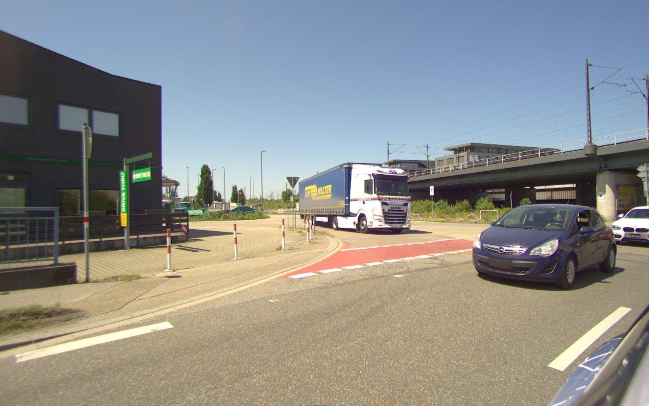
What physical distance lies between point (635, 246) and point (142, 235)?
18.6m

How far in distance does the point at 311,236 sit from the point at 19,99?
499 inches

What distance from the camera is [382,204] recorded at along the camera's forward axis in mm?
17862

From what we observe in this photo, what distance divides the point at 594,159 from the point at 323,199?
2945 cm

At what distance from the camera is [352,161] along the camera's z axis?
2085 cm

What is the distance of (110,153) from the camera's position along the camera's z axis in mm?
15174

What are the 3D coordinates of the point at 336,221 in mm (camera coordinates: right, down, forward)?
(1104, 1454, 23003)

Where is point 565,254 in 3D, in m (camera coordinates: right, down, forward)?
(4.23, 0.93, 5.79)

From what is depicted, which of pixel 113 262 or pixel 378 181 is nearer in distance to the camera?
pixel 113 262

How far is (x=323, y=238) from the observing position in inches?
597

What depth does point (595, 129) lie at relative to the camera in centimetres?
3208

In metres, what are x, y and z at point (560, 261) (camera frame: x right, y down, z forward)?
(4.12, 1.03, 5.76)

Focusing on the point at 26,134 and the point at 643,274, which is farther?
the point at 26,134

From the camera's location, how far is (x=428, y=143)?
77481 mm

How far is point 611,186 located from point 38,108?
43.6m

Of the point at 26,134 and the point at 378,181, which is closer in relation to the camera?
the point at 26,134

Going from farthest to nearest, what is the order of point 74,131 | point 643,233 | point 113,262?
point 74,131, point 643,233, point 113,262

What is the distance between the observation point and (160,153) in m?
16.7

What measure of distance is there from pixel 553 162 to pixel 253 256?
133 ft

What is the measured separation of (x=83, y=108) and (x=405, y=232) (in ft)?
54.8

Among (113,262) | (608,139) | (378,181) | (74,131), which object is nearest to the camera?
(113,262)

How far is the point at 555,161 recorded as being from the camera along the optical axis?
38281 mm

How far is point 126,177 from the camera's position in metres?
12.6
